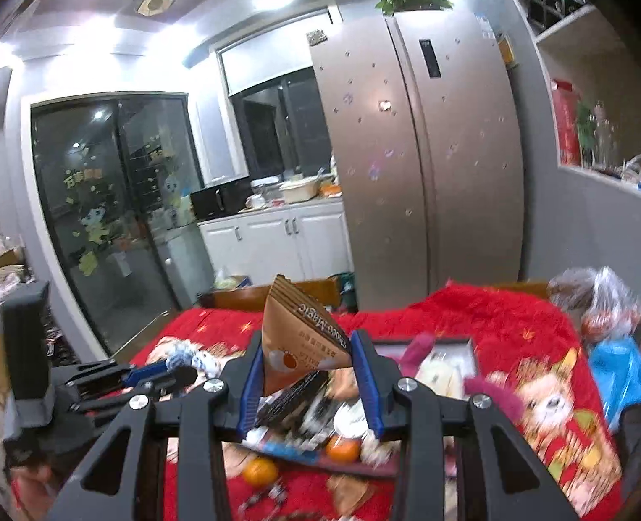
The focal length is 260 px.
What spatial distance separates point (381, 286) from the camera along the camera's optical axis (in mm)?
1337

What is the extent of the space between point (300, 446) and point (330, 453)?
0.04 meters

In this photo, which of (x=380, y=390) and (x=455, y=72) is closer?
(x=380, y=390)

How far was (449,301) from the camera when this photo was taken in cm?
45.2

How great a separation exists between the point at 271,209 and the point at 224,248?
1.910 feet

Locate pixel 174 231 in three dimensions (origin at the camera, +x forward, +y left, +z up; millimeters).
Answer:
(1954, 1243, 259)

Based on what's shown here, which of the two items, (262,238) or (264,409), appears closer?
(264,409)

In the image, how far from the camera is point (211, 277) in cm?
235.9

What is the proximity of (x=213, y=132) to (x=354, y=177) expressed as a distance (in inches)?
65.95

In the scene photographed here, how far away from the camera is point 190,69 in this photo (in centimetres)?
179.6

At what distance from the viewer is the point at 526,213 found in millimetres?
959

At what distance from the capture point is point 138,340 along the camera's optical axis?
571 mm

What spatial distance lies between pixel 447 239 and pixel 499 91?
760 mm

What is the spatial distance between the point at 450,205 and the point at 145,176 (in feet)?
6.83

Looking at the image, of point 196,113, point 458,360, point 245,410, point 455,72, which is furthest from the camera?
point 196,113

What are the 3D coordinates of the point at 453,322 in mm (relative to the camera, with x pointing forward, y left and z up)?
(418, -243, -110)

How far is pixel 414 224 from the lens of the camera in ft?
3.75

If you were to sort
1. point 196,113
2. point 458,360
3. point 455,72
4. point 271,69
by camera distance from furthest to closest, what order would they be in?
point 196,113 → point 271,69 → point 455,72 → point 458,360

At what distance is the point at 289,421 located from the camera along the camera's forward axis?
25.7cm

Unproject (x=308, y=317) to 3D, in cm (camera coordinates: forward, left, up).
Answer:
(10.2, 0.5, -2.3)

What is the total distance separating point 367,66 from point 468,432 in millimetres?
1237

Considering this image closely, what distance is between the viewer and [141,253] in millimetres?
1611

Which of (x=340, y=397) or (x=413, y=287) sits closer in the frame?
(x=340, y=397)
